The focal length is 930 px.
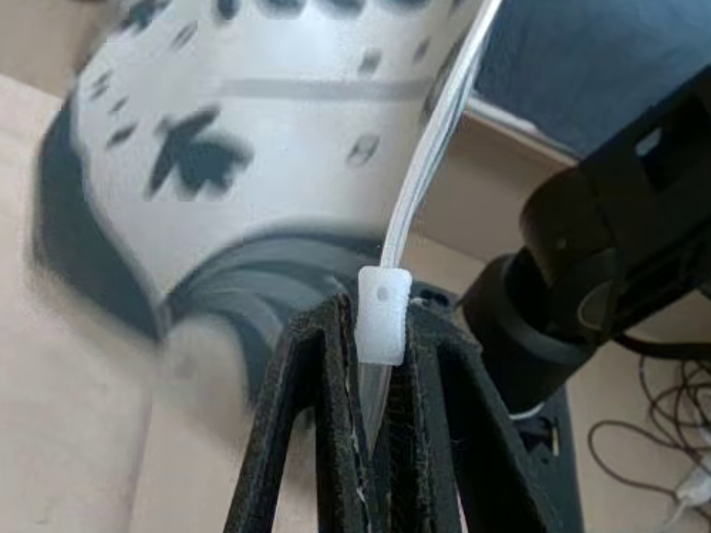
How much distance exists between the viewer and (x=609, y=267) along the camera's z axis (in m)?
0.492

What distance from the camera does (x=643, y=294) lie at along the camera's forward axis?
19.55 inches

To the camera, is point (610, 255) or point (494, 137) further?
point (494, 137)

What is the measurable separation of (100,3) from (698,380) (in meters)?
1.339

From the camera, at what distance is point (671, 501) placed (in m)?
1.626

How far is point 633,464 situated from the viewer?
163.4cm

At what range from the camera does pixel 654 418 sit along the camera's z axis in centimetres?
173.6

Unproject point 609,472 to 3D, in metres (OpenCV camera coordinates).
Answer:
(0.435, 0.359, 1.591)

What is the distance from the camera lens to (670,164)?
0.473 meters

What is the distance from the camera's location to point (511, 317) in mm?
545

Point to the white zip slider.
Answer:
(381, 316)

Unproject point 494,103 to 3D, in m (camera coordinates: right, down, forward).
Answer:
(0.212, -0.247, 1.482)

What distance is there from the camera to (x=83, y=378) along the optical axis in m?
0.292

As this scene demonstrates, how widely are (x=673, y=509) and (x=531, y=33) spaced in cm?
84.1

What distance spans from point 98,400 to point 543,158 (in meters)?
1.314

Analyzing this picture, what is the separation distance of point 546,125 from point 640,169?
3.460 feet
